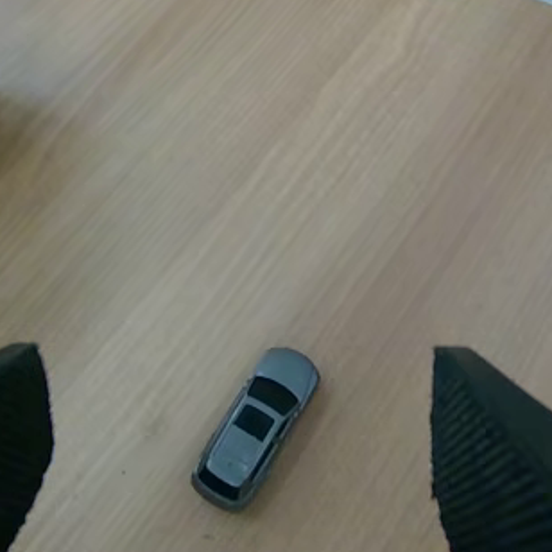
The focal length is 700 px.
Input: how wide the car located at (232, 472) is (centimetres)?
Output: 2.5 cm.
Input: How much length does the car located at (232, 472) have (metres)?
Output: 0.067 m.
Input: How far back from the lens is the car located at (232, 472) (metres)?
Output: 0.264 m.
